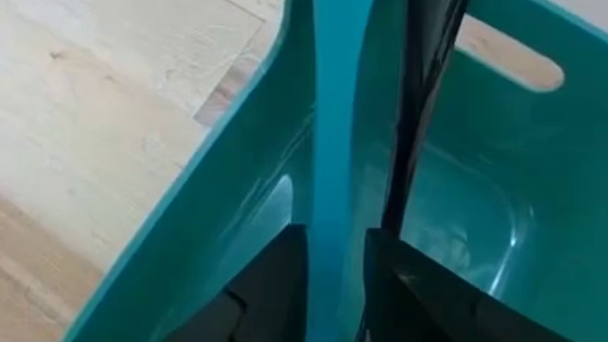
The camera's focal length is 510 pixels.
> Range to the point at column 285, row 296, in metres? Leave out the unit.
0.073
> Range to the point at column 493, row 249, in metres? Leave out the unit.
0.160
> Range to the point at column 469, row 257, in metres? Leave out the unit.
0.159
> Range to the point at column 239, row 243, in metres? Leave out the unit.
0.153
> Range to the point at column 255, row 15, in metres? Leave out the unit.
0.180
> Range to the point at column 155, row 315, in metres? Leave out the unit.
0.139
